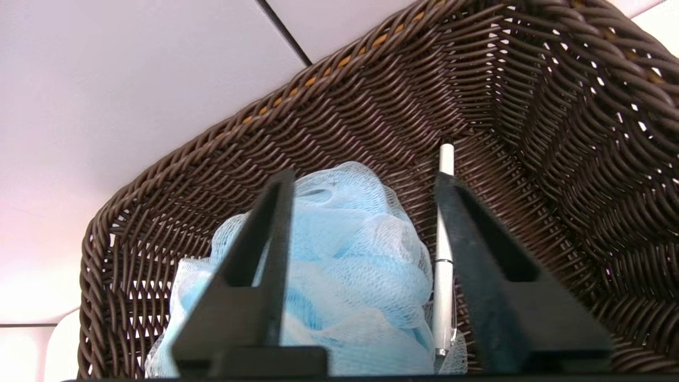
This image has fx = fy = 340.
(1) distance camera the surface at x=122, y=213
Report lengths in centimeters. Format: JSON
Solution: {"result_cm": 21.7}
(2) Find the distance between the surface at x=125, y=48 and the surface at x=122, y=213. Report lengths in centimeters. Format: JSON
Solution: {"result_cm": 11.1}
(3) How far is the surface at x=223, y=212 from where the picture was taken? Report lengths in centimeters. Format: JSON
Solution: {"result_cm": 24.8}
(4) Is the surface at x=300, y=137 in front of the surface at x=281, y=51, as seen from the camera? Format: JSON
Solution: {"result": false}
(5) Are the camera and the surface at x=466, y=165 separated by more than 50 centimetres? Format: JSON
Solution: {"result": false}
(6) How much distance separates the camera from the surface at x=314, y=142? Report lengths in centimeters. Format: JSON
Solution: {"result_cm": 21.4}
